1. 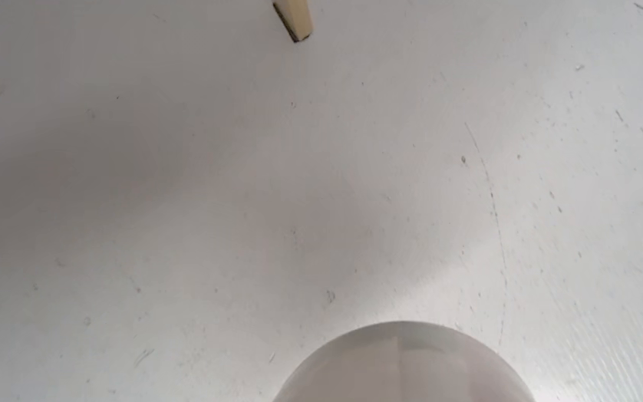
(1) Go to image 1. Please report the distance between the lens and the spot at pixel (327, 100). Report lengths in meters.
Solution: 0.27 m.
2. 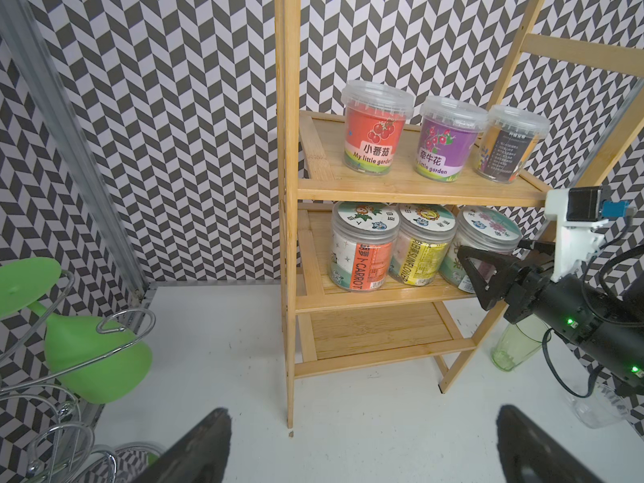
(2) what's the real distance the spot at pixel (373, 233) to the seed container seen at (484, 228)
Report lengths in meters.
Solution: 0.16 m.
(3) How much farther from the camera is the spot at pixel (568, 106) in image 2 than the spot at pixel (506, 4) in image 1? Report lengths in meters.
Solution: 0.33 m.
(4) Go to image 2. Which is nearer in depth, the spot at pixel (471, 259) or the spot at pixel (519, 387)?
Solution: The spot at pixel (471, 259).
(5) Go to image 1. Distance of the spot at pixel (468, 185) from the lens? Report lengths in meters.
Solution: 0.26 m.
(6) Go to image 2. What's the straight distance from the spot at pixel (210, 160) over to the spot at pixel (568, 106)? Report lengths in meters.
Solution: 0.82 m.
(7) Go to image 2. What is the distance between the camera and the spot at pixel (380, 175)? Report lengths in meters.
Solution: 0.27 m.
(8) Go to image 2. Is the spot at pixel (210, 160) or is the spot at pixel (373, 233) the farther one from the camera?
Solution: The spot at pixel (210, 160).
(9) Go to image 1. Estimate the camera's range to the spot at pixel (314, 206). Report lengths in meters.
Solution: 0.26 m.
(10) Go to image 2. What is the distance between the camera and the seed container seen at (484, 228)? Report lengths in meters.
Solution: 0.33 m.
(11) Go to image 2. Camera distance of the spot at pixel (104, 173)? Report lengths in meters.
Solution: 0.59 m.
